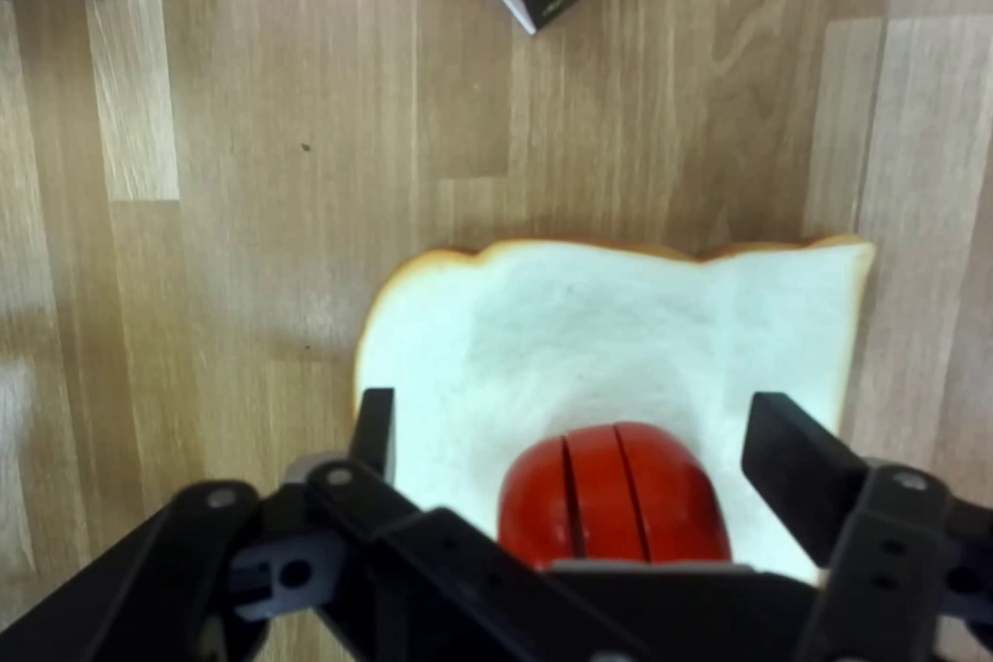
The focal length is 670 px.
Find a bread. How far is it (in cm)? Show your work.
Pixel: (534, 338)
Opposite edges: (359, 342), (841, 410)
Size in pixels = √((841 - 359)² + (410 - 342)²) = 487 px
Actual size ≈ 12.6 cm
Depth = focal length × actual size / size in pixels = 670 × 12.6 / 487 = 17.3 cm
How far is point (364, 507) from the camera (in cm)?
10.7
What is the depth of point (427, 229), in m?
0.20
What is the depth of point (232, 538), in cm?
9.9
